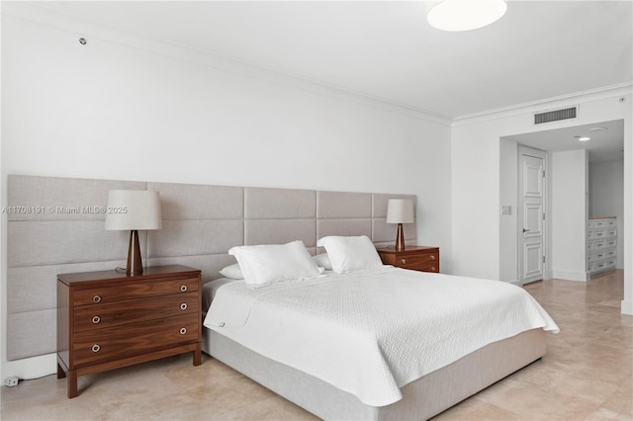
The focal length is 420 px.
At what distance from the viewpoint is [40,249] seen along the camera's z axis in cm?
282

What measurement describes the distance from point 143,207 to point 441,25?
2.32 meters

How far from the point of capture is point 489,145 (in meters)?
5.83

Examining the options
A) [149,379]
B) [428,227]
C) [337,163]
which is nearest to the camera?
[149,379]

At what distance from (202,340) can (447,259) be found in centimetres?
405

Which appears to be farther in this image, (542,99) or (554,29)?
(542,99)

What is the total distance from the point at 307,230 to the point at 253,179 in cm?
76

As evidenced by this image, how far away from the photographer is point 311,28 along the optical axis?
125 inches

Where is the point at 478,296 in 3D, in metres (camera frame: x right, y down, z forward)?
(1.04, 0.56, 2.71)

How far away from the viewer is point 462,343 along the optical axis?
239 cm

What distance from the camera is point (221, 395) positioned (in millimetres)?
2539

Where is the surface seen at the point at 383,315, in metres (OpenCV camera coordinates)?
(0.35, 0.55, 2.22)

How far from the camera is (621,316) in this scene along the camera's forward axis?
447 cm

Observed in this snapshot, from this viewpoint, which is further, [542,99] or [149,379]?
[542,99]

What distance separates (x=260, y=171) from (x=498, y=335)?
8.00 ft

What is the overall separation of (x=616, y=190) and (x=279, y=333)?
28.7 ft

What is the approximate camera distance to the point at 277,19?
303 cm

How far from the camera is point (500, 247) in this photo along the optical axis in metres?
5.79

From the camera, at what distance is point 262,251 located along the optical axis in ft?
11.0

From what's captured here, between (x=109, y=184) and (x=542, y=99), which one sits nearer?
(x=109, y=184)

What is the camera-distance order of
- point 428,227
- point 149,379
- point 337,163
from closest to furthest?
point 149,379 < point 337,163 < point 428,227

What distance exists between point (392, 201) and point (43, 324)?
3478mm

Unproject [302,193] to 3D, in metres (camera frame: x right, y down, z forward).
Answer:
(-0.14, -0.17, 4.24)
